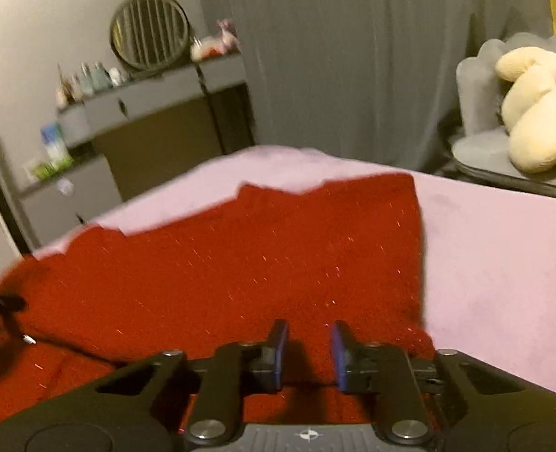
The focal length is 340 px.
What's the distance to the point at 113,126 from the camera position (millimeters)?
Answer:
1233 millimeters
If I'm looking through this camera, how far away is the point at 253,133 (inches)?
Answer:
66.6 inches
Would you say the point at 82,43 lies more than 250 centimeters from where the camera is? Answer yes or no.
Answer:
no
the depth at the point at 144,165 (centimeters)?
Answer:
167.9 centimeters
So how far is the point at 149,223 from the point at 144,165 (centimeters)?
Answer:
140.2 centimeters
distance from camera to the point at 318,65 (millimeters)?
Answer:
1184 millimeters
